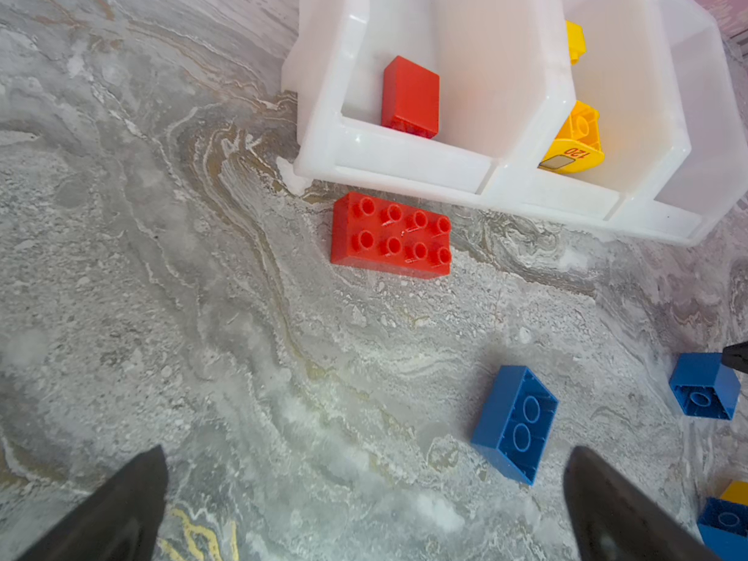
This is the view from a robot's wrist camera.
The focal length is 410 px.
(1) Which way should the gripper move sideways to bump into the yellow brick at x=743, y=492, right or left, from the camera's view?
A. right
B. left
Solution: A. right
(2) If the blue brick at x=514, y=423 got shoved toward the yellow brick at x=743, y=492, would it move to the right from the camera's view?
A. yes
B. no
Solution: A. yes
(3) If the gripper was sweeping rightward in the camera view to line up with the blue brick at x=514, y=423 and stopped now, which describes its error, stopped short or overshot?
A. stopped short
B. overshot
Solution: A. stopped short
